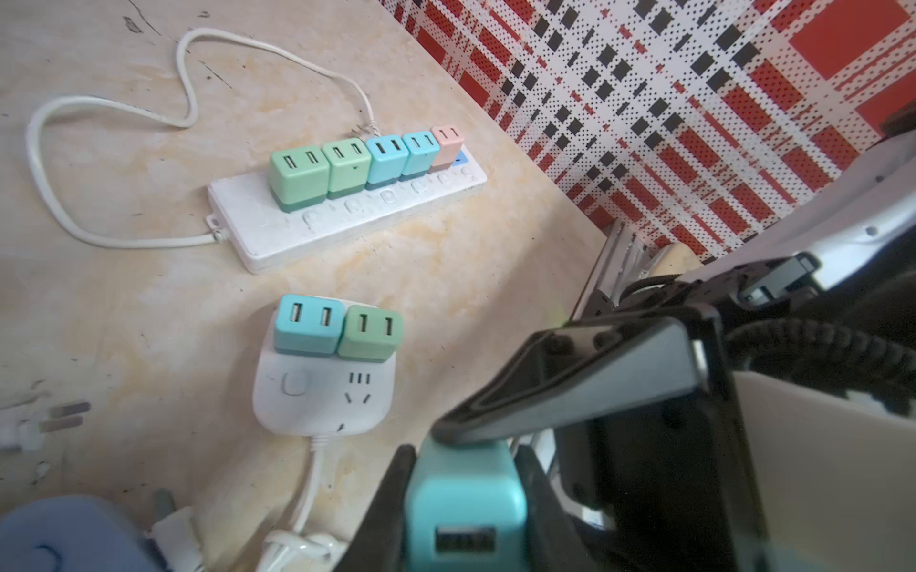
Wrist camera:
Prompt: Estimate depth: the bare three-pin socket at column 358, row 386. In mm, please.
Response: 250 millimetres from the camera.

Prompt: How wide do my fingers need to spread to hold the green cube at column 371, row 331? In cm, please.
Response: About 4.0 centimetres, judging by the image.

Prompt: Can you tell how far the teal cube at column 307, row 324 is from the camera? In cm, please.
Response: Looks like 20.8 centimetres.

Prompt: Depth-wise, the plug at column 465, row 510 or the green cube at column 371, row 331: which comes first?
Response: The plug is closer to the camera.

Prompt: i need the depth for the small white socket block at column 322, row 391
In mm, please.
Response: Close to 236 millimetres.

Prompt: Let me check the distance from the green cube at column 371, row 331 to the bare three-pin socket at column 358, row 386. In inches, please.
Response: About 2.0 inches apart.

